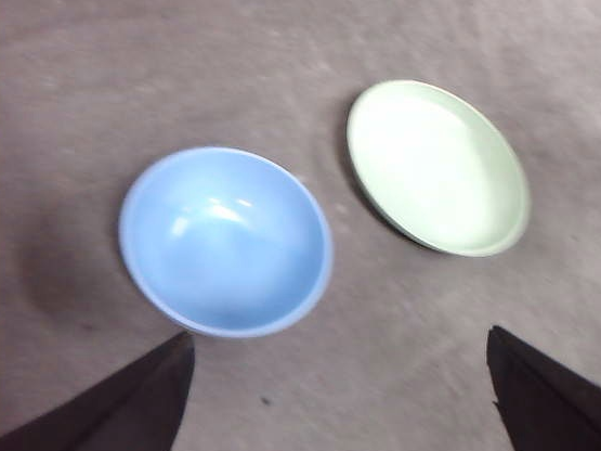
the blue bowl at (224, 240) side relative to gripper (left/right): Left
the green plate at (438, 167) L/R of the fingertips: Right
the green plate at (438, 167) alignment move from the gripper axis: Right by 10 cm and down by 5 cm
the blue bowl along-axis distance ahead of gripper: 24 cm
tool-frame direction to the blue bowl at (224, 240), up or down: Down
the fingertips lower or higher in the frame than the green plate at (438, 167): Lower
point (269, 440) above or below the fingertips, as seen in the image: Below
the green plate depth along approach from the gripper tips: 40 cm
